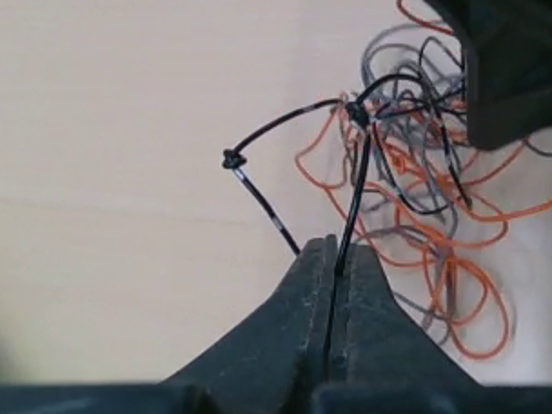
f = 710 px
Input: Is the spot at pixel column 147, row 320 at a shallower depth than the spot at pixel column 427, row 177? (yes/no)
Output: no
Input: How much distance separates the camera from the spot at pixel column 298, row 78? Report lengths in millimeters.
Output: 382 millimeters
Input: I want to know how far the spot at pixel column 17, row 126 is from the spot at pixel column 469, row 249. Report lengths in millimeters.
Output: 304 millimeters
